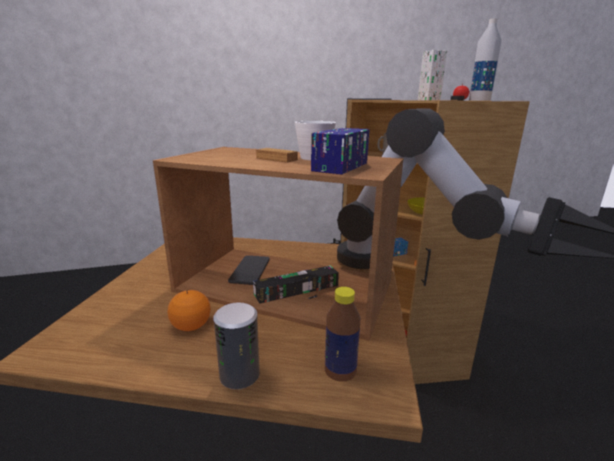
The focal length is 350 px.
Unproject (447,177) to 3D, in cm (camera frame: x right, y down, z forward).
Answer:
(31.6, -11.8, 78.7)

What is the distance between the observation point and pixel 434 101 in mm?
1483

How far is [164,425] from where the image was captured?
151.1 centimetres

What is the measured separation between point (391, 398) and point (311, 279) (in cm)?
32.5

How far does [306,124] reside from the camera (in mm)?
711

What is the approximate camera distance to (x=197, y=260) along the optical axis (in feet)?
2.919

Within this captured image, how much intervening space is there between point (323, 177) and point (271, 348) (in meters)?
0.326

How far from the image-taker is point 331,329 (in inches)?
21.51

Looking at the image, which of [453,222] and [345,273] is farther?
[345,273]

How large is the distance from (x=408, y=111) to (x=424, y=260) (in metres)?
0.876

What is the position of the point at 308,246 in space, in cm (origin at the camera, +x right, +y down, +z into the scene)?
(0.4, 4.9, 109.7)

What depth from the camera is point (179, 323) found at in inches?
25.85

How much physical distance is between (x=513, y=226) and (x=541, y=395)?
1402 millimetres

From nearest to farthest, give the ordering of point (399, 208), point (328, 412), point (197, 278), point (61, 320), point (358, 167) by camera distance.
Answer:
point (328, 412), point (358, 167), point (61, 320), point (197, 278), point (399, 208)

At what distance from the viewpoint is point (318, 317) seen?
719 millimetres

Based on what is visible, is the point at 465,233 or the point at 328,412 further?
the point at 465,233

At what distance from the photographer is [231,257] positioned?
0.987 m

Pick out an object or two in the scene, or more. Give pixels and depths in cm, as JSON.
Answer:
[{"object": "can", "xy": [237, 345], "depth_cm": 51.9}, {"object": "box", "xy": [295, 283], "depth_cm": 78.7}, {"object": "phone", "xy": [249, 270], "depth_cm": 89.9}]
